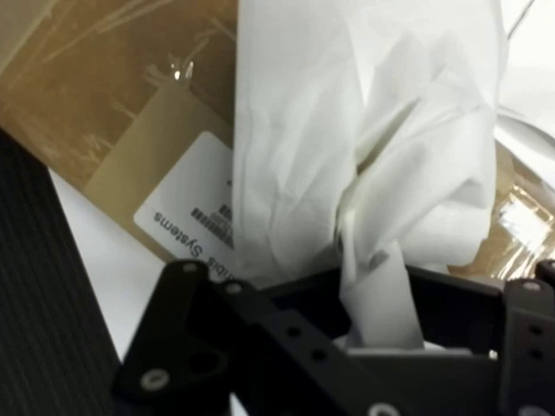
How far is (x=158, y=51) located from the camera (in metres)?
0.172

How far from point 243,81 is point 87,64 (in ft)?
0.283

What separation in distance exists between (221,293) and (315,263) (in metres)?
0.035

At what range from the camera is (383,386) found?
73mm

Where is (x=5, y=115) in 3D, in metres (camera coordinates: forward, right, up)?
(0.179, -0.115, 0.039)

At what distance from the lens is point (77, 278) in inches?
40.07

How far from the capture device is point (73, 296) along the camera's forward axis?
1018mm

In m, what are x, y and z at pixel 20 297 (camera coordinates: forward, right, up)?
(1.014, -0.617, -0.215)

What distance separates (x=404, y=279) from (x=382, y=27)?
0.074 m

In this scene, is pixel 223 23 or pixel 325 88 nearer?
pixel 325 88

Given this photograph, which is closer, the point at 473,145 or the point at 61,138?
the point at 473,145

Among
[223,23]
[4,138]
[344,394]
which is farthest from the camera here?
[4,138]

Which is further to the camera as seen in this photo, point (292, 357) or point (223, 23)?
point (223, 23)

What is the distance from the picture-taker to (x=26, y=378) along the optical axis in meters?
1.016

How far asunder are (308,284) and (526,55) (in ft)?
0.683

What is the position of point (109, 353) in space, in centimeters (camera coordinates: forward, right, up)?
(102.3, -40.6, -35.4)

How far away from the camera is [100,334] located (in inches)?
40.21

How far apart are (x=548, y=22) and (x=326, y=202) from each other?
209mm

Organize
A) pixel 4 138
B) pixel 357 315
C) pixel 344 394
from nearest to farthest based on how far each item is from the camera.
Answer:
1. pixel 344 394
2. pixel 357 315
3. pixel 4 138

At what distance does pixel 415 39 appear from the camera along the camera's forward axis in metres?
0.128

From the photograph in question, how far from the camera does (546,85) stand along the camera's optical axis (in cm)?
24.3

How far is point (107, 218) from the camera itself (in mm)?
233

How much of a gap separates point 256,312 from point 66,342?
108.9 centimetres
